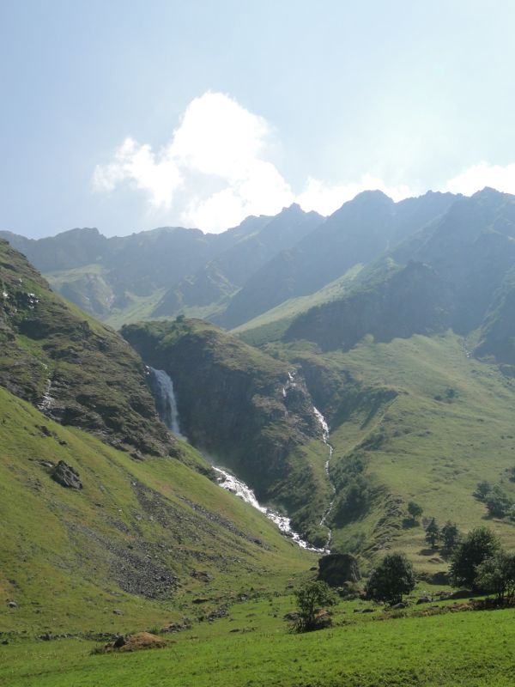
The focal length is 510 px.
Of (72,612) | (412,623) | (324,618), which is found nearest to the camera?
(412,623)

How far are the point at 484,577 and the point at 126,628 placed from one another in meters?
47.4

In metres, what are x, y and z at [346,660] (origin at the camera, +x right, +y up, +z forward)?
(6.86, -24.50, 39.47)

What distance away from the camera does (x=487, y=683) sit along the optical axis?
33.6 m

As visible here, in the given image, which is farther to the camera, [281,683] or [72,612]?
[72,612]

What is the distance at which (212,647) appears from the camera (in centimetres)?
5066

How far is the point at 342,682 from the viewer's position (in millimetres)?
36188

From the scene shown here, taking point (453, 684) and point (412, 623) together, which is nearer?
point (453, 684)

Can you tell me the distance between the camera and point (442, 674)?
35.6 metres

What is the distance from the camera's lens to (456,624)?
151 feet

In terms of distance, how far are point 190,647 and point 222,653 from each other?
6.69 meters

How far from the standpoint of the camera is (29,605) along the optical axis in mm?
71625

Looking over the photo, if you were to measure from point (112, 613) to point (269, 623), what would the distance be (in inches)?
978

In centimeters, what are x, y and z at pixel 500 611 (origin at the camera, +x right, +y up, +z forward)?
(2326, -2564, 4884)

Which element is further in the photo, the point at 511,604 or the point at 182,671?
the point at 511,604

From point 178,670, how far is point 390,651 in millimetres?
17623

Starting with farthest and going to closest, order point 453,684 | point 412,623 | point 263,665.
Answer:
point 412,623, point 263,665, point 453,684

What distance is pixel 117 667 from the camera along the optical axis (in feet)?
154

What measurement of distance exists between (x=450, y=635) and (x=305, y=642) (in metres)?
13.2

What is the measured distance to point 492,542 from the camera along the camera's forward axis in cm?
7862

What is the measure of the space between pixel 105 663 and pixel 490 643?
114 ft

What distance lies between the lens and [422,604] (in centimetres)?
6419

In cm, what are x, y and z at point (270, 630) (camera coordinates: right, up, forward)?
(164, -3549, 6316)
